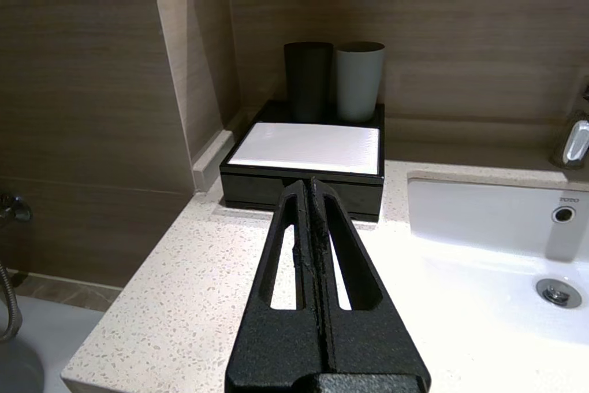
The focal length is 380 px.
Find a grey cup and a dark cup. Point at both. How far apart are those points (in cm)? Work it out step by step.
Grey cup: pixel (359, 61), depth ≈ 55.0 cm
Dark cup: pixel (308, 55), depth ≈ 56.1 cm
Difference across the image ≈ 7.6 cm
Depth difference = 56.1 - 55.0 = 1.1 cm
Total distance = √(difference across the image² + depth difference²) = √(7.6² + 1.1²) = 7.7 cm
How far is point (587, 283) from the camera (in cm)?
56.9
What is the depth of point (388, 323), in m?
0.079
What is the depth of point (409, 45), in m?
0.600
